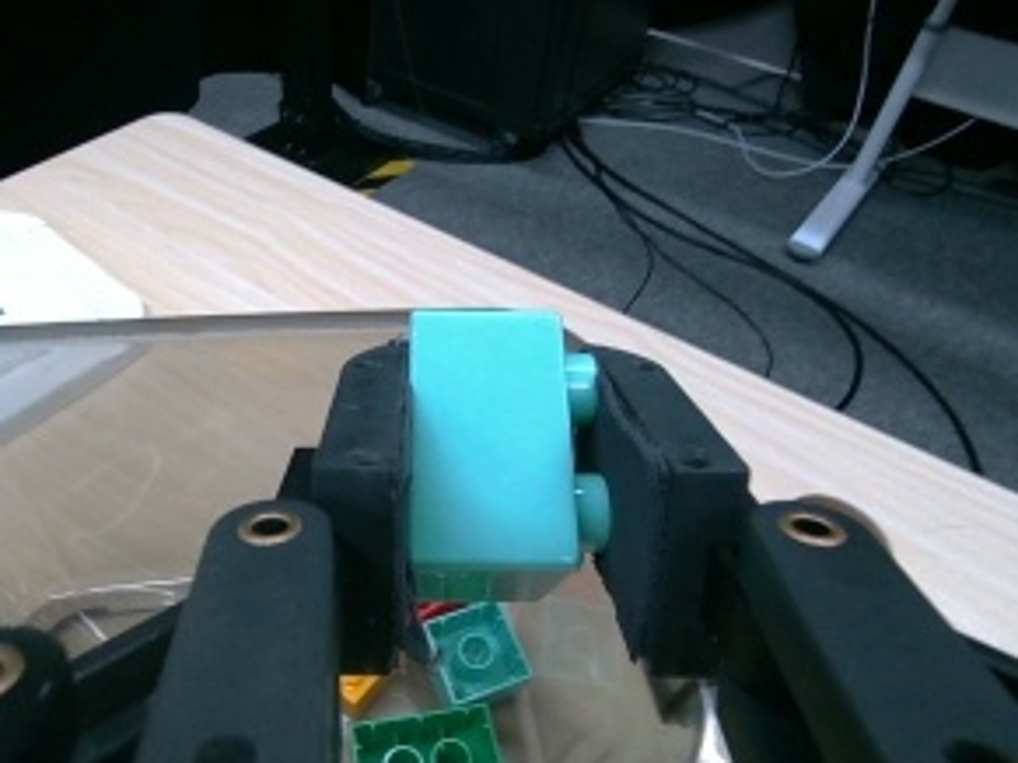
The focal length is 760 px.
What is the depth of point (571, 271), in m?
1.54
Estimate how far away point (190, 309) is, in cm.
44.0
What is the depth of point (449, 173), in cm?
176.7
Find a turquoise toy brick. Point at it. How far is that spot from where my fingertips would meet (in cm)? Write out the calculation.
Where the fingertips would meet: at (492, 400), depth: about 11.2 cm
Turquoise toy brick: at (477, 666), depth: about 26.5 cm
Forward = object depth - fingertip depth = 26.5 - 11.2 = 15.3 cm
Right of the fingertips: about 0.7 cm
Down from the fingertips: about 10.2 cm
Total distance = sqrt(forward^2 + right^2 + down^2) = sqrt(15.3^2 + 0.7^2 + 10.2^2) = 18.4 cm
